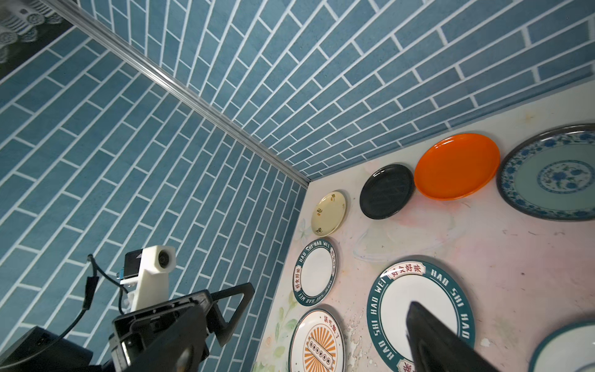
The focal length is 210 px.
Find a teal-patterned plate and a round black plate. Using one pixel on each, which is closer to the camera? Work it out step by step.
Teal-patterned plate: at (546, 172), depth ≈ 32.9 cm
Round black plate: at (387, 190), depth ≈ 54.8 cm
Compare the depths: 32.9 < 54.8
Answer: teal-patterned plate
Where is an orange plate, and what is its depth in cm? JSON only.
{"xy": [457, 167], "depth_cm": 43.9}
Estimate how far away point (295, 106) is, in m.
0.617
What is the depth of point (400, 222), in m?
0.487
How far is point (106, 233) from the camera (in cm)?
53.4
